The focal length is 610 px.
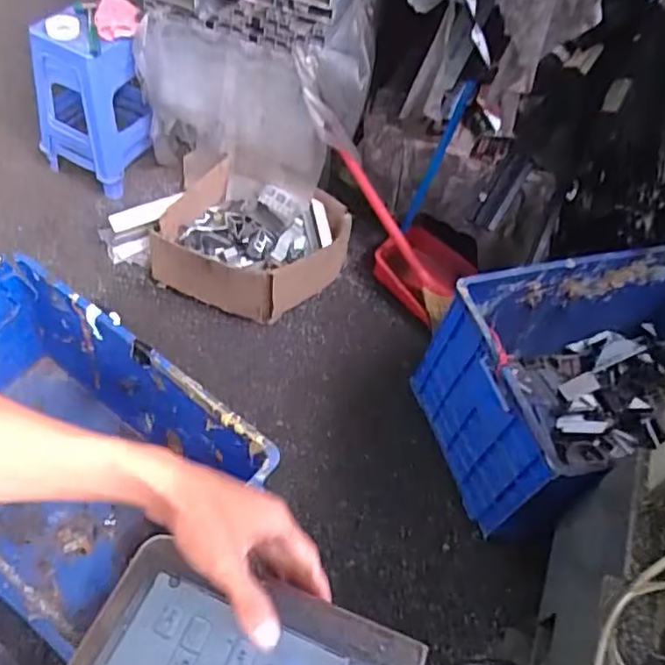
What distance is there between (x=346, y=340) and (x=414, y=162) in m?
0.578

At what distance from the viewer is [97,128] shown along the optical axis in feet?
6.437

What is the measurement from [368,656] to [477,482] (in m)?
1.174

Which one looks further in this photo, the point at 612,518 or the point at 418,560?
the point at 418,560

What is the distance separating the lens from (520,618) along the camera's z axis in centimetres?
145.8

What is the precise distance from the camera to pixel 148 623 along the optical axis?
486 millimetres

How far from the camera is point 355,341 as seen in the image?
1.961 meters

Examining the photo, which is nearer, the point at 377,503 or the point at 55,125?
the point at 377,503

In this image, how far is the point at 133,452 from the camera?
42.8 cm

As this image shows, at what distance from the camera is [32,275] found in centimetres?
133.7

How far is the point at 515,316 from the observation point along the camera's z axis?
173.7 cm

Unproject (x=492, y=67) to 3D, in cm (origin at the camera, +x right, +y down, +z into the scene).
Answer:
(44.2, -74.7, 176.4)

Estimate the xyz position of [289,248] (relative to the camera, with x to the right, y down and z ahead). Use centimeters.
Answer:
(-14.0, -26.8, 193.0)

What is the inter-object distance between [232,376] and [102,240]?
67.4 cm

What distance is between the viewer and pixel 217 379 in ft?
6.070

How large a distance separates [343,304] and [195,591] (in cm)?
166.7

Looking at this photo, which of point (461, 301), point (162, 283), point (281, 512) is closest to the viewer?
point (281, 512)

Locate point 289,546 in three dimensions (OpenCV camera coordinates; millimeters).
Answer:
(-36, 166, 485)

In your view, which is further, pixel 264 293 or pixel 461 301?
pixel 264 293

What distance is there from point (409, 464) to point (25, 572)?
0.993 metres

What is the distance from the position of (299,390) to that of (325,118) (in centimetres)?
82.3

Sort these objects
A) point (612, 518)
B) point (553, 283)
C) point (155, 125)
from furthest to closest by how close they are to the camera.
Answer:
point (155, 125) → point (553, 283) → point (612, 518)

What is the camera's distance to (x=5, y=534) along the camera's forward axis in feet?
4.494
